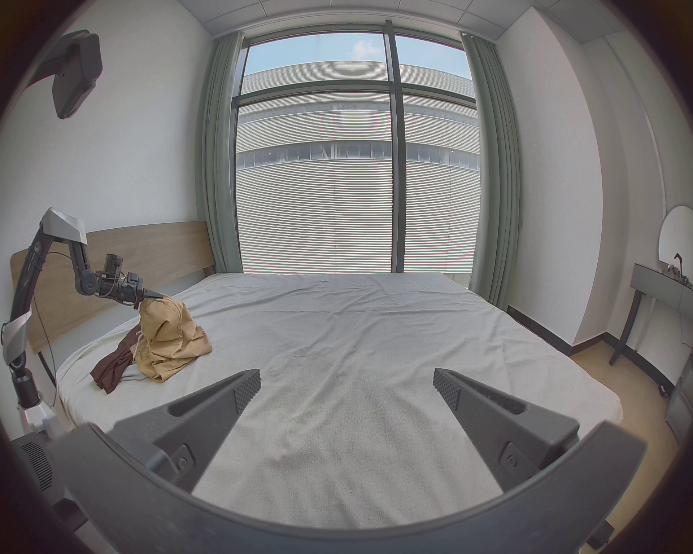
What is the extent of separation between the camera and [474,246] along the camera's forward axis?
1.469 m

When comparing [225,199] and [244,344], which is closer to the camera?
[244,344]

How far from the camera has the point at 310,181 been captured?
1.446 metres

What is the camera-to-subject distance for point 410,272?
4.813 feet

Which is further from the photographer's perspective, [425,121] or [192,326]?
[425,121]

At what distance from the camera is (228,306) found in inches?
34.01

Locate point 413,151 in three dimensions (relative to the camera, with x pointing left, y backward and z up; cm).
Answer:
(-54.9, -129.2, 101.9)

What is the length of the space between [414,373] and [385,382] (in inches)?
3.40

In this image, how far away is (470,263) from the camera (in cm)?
150.7

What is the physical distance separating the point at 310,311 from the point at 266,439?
58.0 cm

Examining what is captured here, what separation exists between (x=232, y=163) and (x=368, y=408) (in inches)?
76.52

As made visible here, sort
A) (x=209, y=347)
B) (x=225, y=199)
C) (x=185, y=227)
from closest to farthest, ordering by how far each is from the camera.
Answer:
(x=209, y=347) < (x=185, y=227) < (x=225, y=199)

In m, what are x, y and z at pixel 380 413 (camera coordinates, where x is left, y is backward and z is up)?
(-0.073, -0.341, -0.291)

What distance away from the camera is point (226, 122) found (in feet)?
3.628

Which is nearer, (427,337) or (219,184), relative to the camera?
(427,337)

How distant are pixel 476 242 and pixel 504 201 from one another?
1.435ft

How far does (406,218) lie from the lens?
1429 mm

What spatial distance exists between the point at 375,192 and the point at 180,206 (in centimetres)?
161.0

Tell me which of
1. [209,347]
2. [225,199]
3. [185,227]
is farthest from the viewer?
[225,199]

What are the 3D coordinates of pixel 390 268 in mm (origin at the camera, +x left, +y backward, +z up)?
(-393, -1625, 81)

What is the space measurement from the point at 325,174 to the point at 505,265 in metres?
1.760

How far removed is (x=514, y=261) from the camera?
131.5 centimetres

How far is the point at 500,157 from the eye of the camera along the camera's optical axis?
1.124 metres
